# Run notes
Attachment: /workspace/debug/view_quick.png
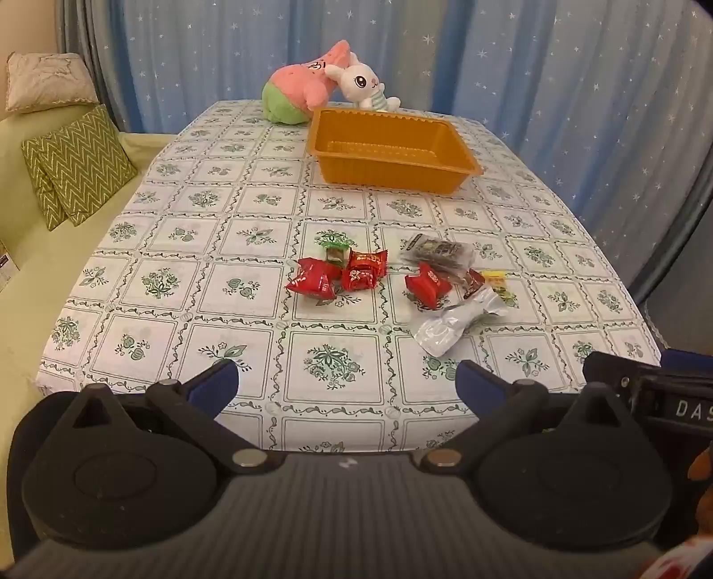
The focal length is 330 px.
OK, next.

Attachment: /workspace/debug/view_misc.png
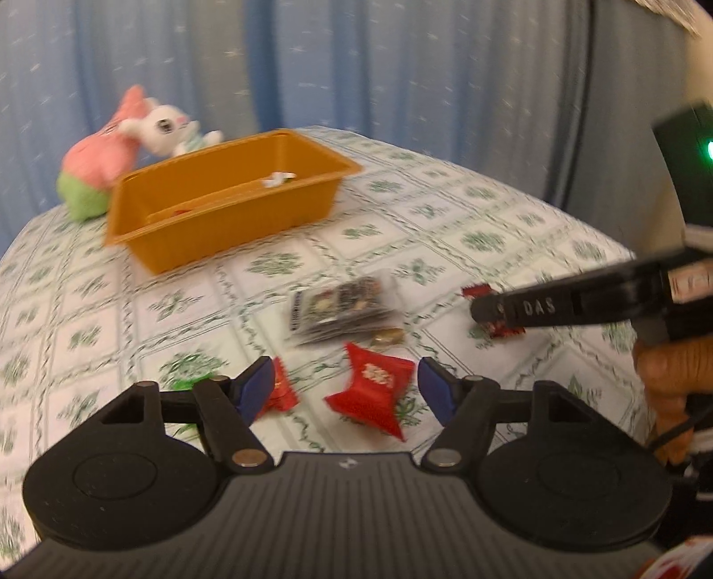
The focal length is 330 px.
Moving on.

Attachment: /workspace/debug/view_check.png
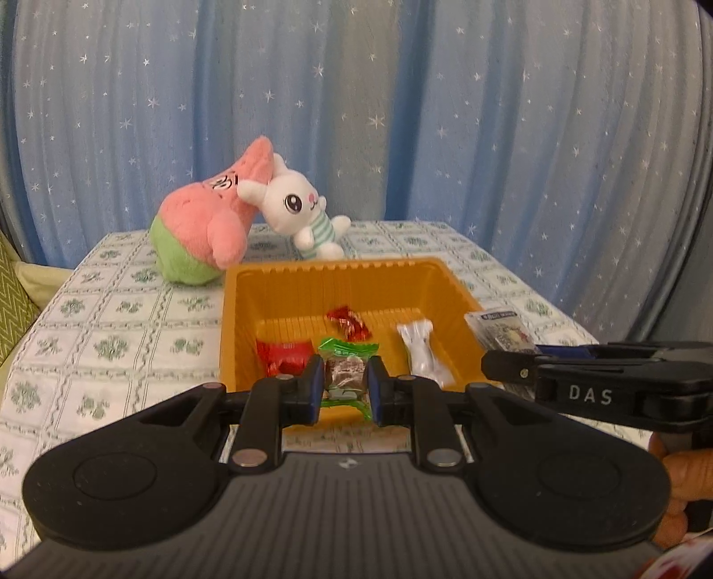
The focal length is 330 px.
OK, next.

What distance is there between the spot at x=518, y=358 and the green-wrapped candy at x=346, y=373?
10.2 cm
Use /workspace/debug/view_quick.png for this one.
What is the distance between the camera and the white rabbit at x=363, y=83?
64.2 cm
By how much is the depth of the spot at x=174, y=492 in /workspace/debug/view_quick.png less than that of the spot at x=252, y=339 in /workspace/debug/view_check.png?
29.7 cm
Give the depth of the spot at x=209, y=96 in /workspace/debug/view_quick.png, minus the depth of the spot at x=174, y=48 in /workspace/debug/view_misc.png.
42.3 cm
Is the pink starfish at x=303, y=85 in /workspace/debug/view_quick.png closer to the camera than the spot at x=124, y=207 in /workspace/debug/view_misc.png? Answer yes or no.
no
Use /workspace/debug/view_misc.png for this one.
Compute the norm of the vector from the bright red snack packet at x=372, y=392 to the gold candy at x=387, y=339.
6.3 cm
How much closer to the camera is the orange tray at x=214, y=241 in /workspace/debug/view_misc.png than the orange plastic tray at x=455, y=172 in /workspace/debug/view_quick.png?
15.7 cm
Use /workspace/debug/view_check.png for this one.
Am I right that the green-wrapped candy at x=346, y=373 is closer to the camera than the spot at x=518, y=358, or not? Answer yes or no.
yes
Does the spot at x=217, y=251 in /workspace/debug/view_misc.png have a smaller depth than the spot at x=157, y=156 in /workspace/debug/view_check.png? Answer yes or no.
yes
